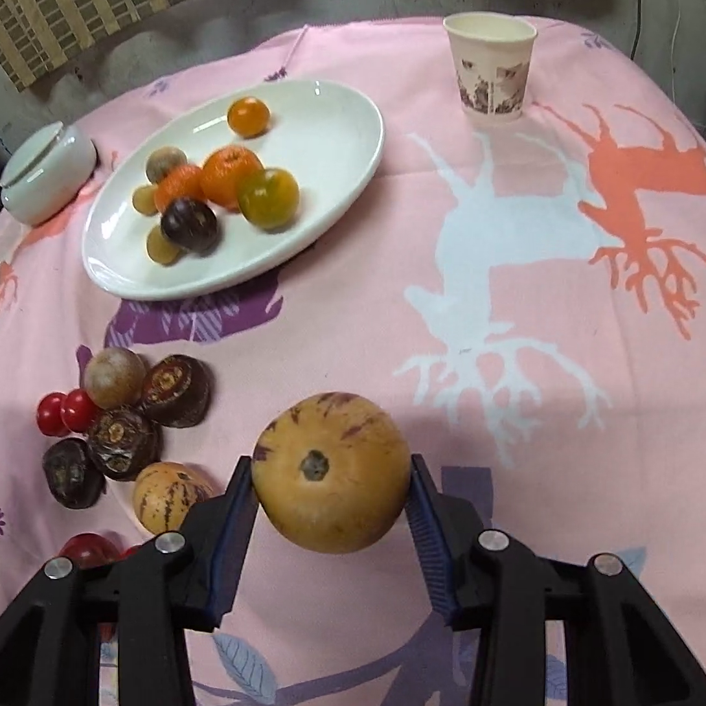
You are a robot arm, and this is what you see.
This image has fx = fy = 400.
Side to side, the width of the brown fruit at (333, 461) is about 4.3 centimetres.
The white plate appears at a camera distance of 28.8 centimetres.
distance from the tan round fruit at (168, 490) to the small orange at (232, 162) is roughly 20.9 centimetres
From the camera's viewpoint, the closer of the tan round fruit at (168, 490) and the small orange at (232, 162) is the tan round fruit.
